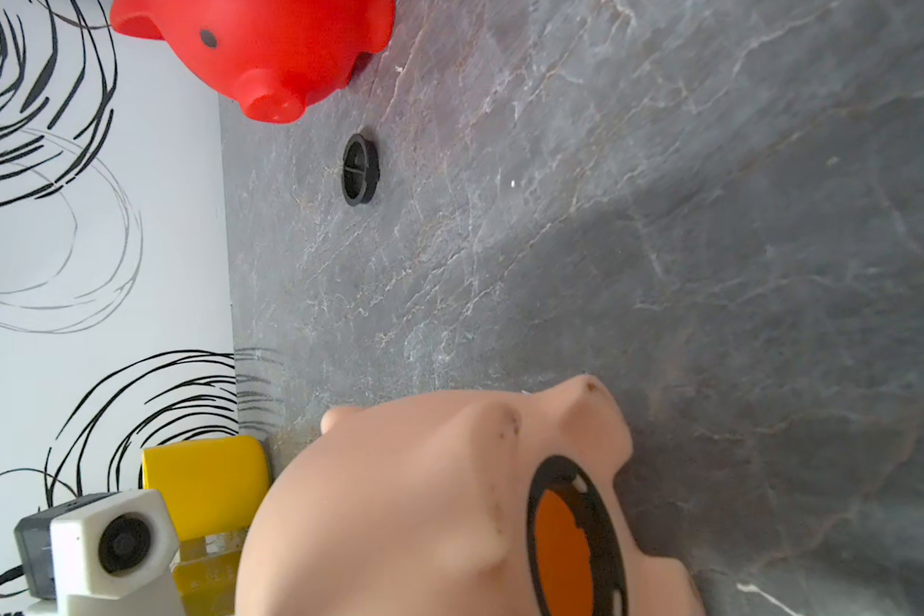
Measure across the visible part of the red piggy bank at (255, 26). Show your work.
Physical size: about 12.7 cm
Opposite edges: (112, 26), (392, 26)
Size in the image = 392 - 112 = 280 px
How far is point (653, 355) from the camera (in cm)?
13.9
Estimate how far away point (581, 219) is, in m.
0.156
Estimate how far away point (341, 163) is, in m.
0.302
